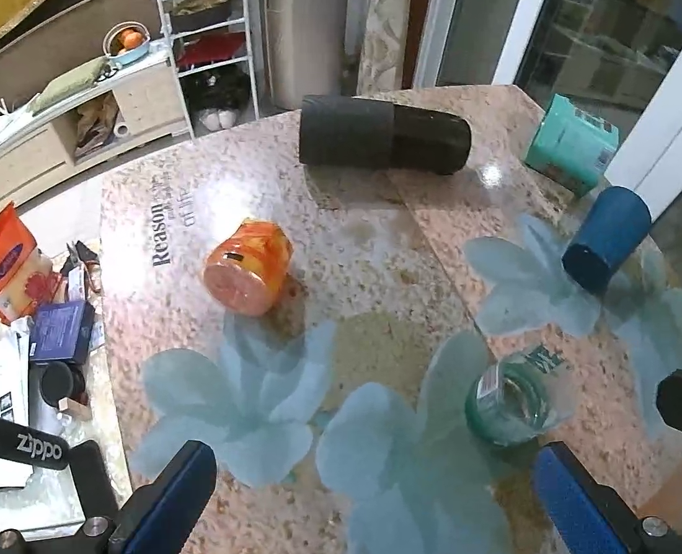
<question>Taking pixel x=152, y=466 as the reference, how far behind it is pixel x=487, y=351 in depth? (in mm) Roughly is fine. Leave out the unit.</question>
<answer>54</answer>
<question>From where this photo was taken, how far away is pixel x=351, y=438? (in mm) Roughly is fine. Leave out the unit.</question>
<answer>270</answer>
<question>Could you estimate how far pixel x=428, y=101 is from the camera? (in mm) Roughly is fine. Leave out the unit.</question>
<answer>498</answer>
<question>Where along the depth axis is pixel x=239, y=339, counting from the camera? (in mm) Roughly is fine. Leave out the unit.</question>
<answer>312</answer>
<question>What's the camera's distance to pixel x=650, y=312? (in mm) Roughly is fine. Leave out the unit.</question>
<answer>332</answer>
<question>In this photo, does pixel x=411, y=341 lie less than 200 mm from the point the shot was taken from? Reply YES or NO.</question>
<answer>NO</answer>
